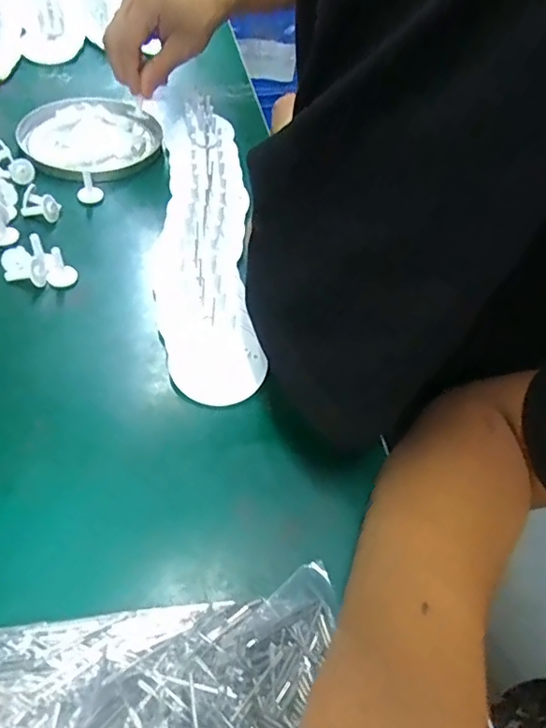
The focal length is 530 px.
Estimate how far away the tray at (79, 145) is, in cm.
50.6
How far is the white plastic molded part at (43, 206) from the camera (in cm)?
42.4
